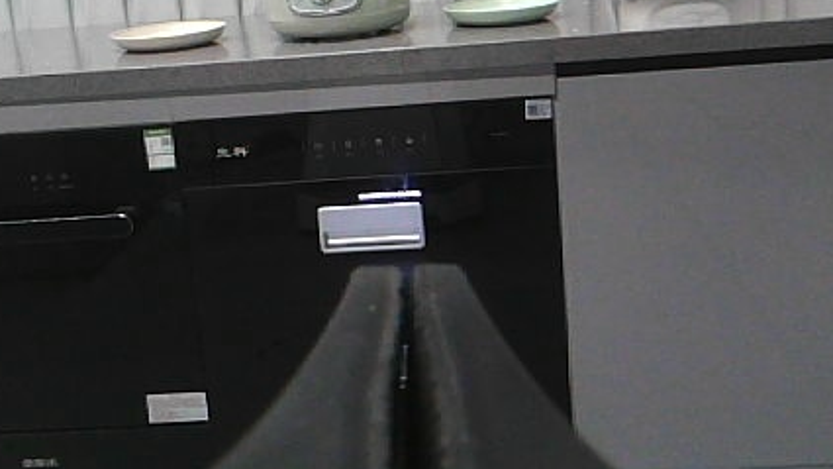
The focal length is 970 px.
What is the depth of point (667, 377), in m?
1.554
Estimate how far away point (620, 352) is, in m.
1.548
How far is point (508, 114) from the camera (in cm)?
147.6
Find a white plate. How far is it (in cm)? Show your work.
Pixel: (167, 36)
Edges: (115, 40), (222, 31)
Size in the image = sqrt((222 - 115)^2 + (40 - 31)^2) = 107 px
Physical size: about 17.7 cm
Distance from the camera = focal length * physical size / size in the image = 970 * 17.7 / 107 = 160.5 cm
